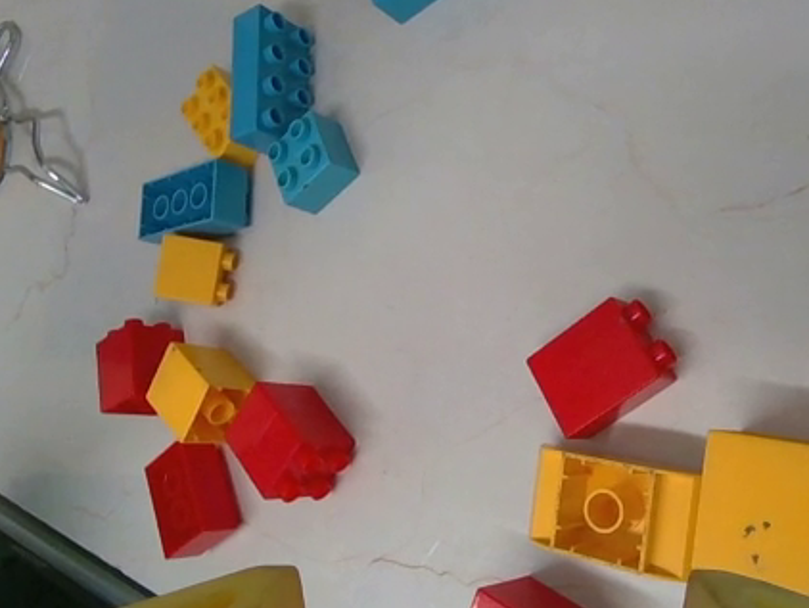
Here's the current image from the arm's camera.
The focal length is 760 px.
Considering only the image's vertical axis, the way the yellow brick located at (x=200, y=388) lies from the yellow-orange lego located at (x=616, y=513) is up.
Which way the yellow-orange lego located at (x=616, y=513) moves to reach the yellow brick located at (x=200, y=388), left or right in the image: left.
